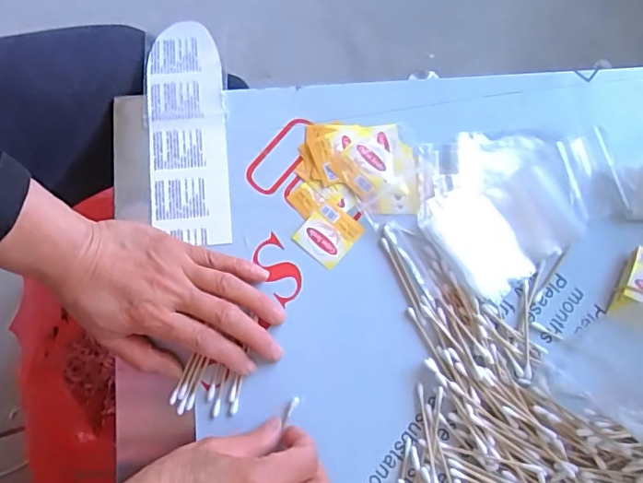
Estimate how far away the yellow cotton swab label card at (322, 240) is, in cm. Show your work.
Edge pixels: (303, 223), (343, 257)
True span ≈ 4.0 cm
Apparent span = √((343 - 303)² + (257 - 223)²) = 52 px
Focal length ≈ 520 px
Depth = focal length × true span / apparent span = 520 × 4.0 / 52 = 40.0 cm
